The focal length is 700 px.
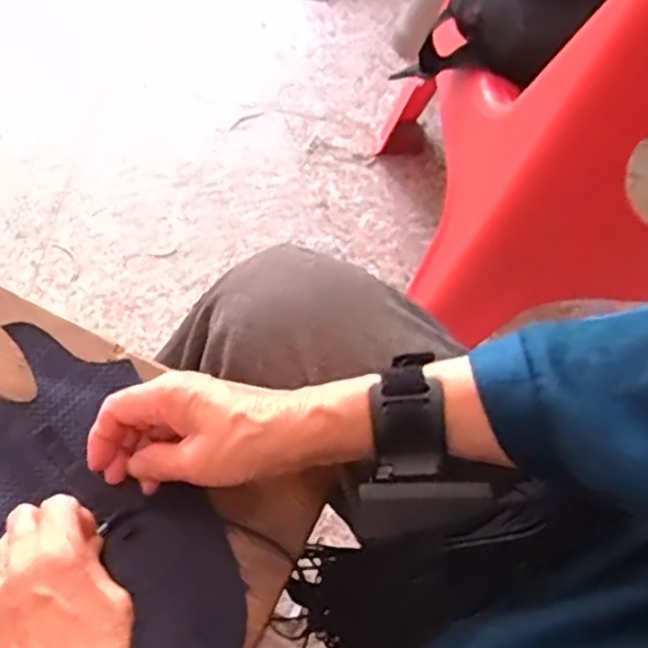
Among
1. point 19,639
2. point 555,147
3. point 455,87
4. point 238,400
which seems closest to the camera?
point 19,639

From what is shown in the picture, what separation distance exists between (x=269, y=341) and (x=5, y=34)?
0.967 meters

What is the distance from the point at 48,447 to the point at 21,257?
2.017 ft

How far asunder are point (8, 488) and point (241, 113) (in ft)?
2.702

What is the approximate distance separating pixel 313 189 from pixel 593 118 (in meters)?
0.467

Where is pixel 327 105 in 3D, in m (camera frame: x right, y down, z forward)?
(-0.005, -0.323, 1.143)

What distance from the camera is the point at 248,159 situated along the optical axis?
42.28 inches

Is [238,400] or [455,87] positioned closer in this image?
[238,400]

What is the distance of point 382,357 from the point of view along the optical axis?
1.441 feet

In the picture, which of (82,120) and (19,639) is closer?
(19,639)

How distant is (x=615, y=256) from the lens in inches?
29.89

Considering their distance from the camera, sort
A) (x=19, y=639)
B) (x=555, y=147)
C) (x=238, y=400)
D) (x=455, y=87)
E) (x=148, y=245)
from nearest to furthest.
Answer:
(x=19, y=639), (x=238, y=400), (x=555, y=147), (x=455, y=87), (x=148, y=245)

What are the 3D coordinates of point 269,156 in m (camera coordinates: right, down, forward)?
(-0.090, -0.241, 1.085)

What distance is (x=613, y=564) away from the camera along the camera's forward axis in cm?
42.1

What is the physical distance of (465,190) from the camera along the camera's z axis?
781 mm

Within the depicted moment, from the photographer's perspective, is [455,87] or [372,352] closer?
[372,352]

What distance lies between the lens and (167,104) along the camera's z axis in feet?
3.643

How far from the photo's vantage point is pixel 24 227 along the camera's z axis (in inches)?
37.95

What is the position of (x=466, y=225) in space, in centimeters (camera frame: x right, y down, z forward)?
(14.3, -9.8, 80.4)

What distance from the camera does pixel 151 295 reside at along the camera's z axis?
951 mm

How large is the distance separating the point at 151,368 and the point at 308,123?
74.1 cm

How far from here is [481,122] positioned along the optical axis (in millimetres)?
746

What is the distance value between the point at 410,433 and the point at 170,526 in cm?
16.3
